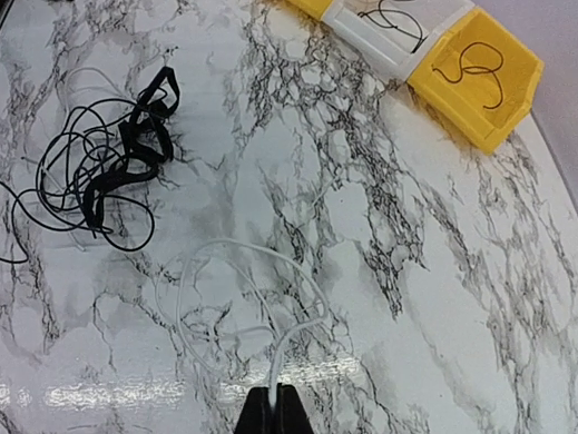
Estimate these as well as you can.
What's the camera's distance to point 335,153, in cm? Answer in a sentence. Relative to the camera, point 335,153 sits at a depth of 35.3 centimetres.
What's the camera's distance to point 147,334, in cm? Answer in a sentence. Relative to the camera, point 147,334 sits at a depth of 25.1 centimetres.
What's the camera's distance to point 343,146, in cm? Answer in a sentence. Relative to the camera, point 343,146 sits at a depth of 35.8 centimetres.
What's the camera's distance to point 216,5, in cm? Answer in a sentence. Relative to the camera, point 216,5 sits at a depth of 41.2 centimetres.
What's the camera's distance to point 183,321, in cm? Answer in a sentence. Relative to the camera, point 183,321 sits at a depth of 26.1 centimetres.
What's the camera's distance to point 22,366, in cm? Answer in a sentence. Relative to the camera, point 22,366 sits at a depth of 21.5 centimetres.
